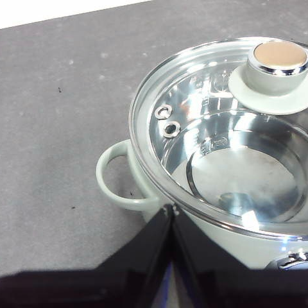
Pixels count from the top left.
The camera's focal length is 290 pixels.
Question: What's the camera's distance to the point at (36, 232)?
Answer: ~35.6 centimetres

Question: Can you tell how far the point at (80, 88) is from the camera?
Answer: ~52.6 centimetres

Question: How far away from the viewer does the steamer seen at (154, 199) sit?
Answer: ~23.1 centimetres

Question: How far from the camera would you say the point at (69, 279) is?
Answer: ~5.6 centimetres

